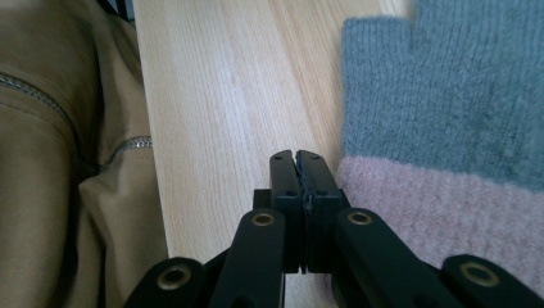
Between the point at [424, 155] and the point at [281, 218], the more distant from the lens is the point at [424, 155].
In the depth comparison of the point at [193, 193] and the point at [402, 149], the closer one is the point at [402, 149].
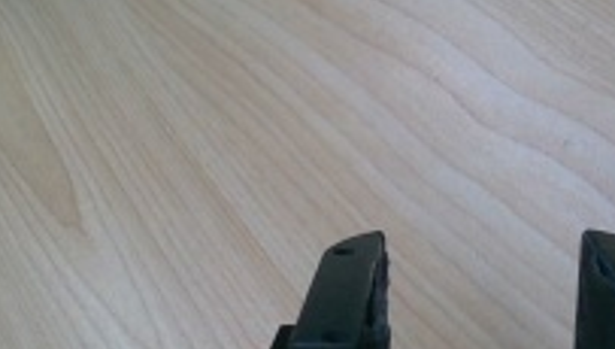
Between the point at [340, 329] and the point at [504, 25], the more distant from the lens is the point at [504, 25].
